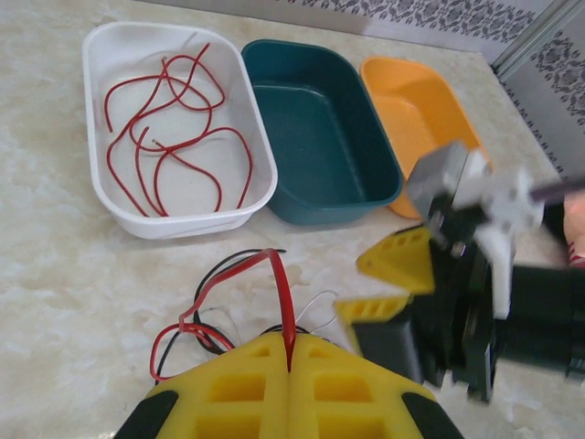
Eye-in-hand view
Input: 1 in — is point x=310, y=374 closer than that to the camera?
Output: No.
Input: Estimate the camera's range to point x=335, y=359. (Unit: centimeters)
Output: The depth is 7.7 cm.
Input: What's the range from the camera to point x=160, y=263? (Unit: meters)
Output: Looks like 0.344 m.
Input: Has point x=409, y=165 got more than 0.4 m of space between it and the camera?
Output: Yes.
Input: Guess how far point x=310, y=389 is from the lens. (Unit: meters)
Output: About 0.066 m.
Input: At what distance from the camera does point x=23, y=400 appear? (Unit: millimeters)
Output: It's 265 mm away.
